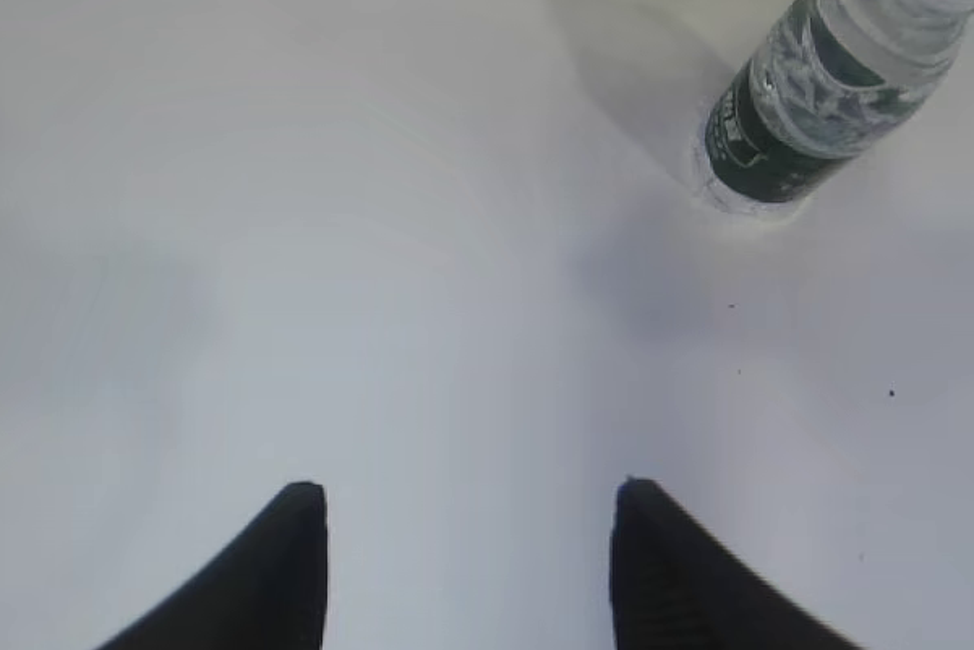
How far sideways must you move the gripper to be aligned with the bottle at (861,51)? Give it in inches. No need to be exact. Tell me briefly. 5 in to the right, roughly.
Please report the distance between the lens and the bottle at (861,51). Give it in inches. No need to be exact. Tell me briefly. About 10 in.
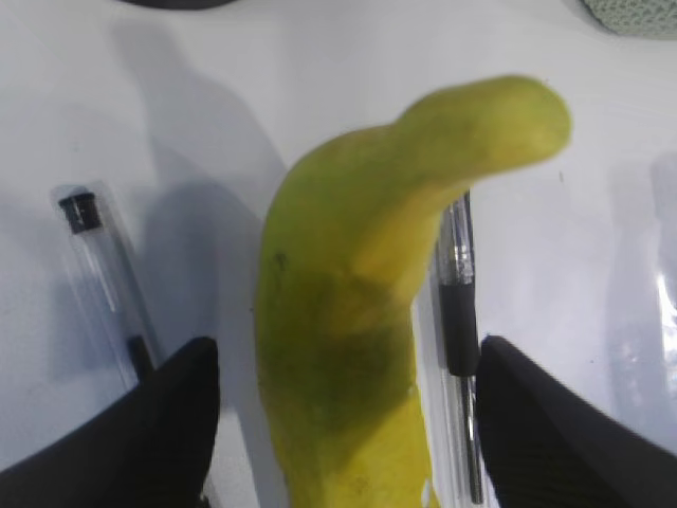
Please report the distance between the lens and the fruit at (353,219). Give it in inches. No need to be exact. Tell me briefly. About 3 in.
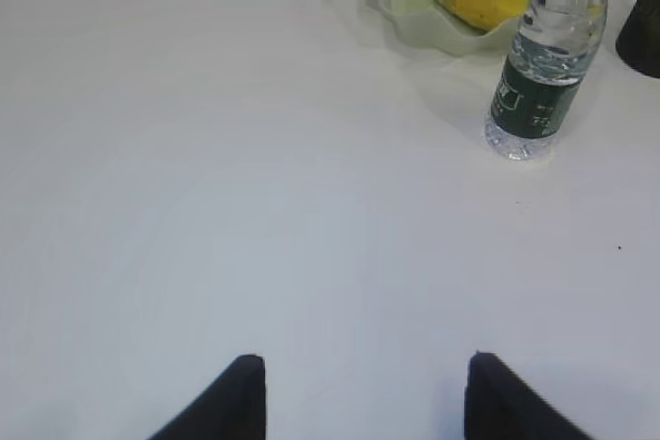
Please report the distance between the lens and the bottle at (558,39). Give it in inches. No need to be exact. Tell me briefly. About 15 in.
